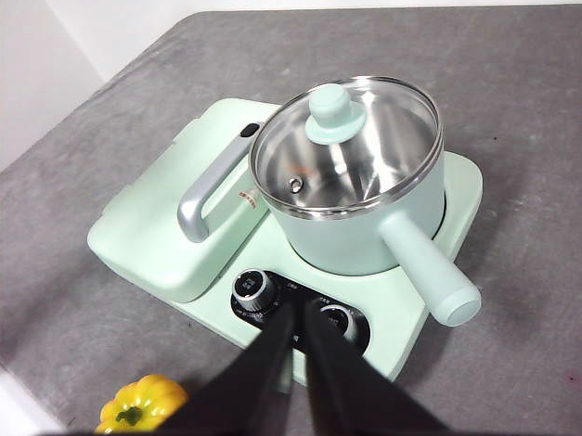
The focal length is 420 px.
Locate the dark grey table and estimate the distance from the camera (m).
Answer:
(513, 108), 0.493 m

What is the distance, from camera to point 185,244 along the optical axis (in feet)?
1.304

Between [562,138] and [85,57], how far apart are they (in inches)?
61.58

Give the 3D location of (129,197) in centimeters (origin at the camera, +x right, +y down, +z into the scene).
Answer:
(-18.1, -2.3, 47.3)

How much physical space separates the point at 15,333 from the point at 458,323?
0.522 metres

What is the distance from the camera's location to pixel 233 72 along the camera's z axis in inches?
30.36

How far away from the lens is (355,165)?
0.324 metres

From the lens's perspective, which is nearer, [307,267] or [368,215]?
[368,215]

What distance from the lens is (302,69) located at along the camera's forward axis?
2.313ft

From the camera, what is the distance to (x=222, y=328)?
366 millimetres

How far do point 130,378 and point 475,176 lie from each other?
0.391 metres

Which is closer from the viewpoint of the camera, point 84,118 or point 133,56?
point 84,118

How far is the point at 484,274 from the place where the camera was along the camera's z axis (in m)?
0.380

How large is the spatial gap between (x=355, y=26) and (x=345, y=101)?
512mm

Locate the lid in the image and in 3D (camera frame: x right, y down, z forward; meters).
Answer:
(346,146), at (0.043, -0.055, 0.319)

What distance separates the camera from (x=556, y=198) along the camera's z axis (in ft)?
1.325

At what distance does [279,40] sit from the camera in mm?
795

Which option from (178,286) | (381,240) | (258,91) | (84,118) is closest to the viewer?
(381,240)

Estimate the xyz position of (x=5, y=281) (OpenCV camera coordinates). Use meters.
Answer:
(-0.401, 0.089, 0.595)
